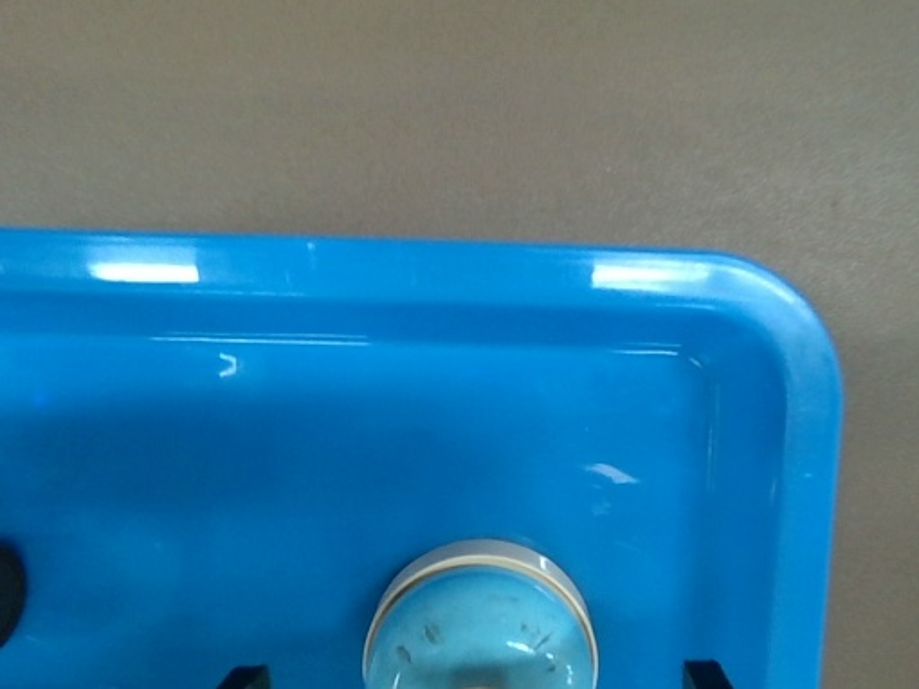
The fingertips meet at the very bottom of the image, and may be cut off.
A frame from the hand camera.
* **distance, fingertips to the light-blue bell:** 3 millimeters
